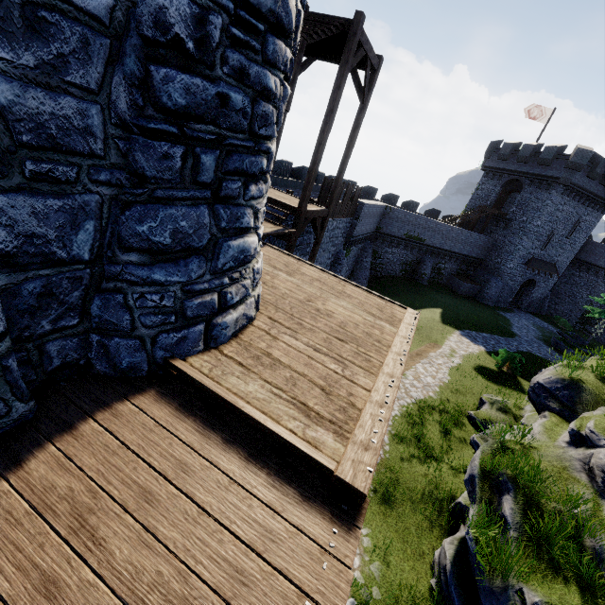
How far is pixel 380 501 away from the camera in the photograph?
9086mm

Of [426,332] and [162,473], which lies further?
[426,332]

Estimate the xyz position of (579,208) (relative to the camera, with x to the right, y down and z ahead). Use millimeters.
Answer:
(30181, -10232, 32906)

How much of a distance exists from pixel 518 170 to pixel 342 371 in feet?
135

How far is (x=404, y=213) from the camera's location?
98.4ft

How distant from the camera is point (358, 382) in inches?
155

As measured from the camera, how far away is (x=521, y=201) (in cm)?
3378

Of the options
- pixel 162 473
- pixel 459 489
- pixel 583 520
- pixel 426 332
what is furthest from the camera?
pixel 426 332

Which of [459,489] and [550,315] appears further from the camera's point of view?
[550,315]

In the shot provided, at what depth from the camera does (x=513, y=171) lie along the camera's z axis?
113 ft

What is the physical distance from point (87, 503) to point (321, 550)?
167 centimetres

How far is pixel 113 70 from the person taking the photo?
2.11 meters

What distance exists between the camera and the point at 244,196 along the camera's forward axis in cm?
365

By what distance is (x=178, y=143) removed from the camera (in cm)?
265

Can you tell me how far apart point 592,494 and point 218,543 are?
7982 mm

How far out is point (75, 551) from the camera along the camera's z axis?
5.97ft

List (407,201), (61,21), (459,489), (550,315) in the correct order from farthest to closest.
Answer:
1. (550,315)
2. (407,201)
3. (459,489)
4. (61,21)

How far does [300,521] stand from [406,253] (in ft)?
110

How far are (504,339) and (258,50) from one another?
2842 cm

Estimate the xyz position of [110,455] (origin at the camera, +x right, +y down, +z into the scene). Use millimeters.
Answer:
(-1498, 1189, 2355)

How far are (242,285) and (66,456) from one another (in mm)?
2418

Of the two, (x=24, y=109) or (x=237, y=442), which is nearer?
(x=24, y=109)

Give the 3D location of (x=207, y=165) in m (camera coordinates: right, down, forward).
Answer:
(-0.93, -1.34, 2.98)
